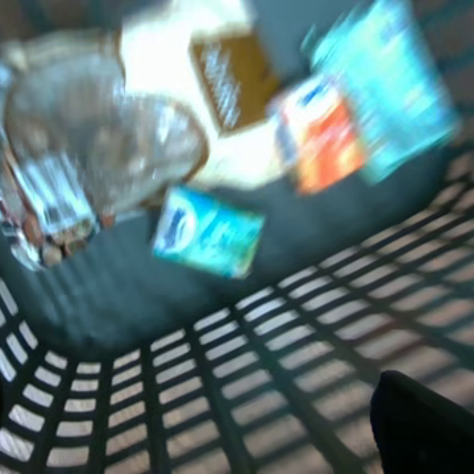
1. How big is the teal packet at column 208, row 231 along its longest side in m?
0.075 m.
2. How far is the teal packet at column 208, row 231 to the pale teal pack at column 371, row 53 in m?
0.177 m.
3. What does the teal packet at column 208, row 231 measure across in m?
0.051 m.
